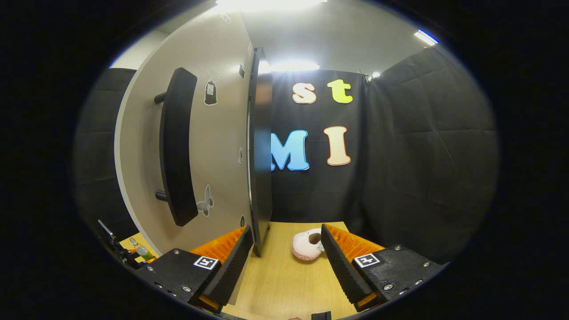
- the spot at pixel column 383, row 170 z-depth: 668 mm
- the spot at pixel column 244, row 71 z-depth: 302 mm
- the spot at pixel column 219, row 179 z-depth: 237 mm
